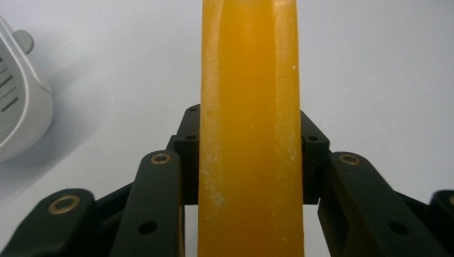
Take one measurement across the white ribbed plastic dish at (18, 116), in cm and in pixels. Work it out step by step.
Actual size: about 8.5 cm
Opposite edges: (26, 32), (26, 149)
Size in the image = 149 - 32 = 117 px
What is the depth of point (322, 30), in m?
0.24
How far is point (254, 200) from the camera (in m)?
0.07
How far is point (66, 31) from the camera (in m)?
0.22
